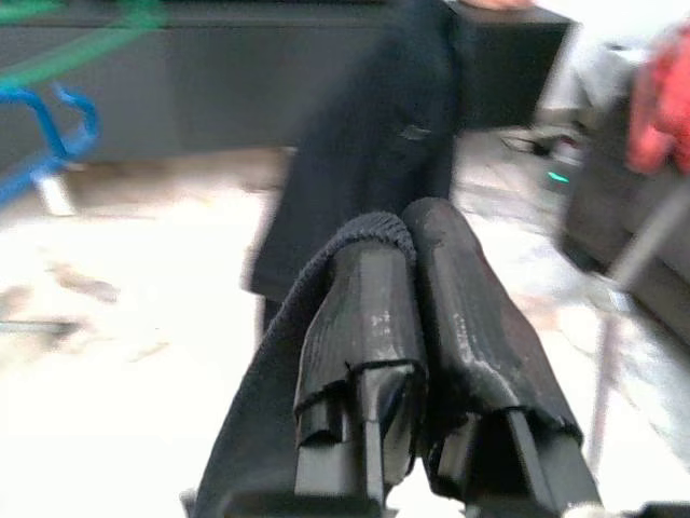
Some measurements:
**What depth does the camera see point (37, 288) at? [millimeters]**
1031

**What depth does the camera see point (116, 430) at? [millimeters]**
802

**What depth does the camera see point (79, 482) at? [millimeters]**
737

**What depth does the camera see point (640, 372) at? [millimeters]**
958

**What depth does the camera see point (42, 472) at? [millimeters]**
746

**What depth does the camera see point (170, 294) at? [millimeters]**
1045

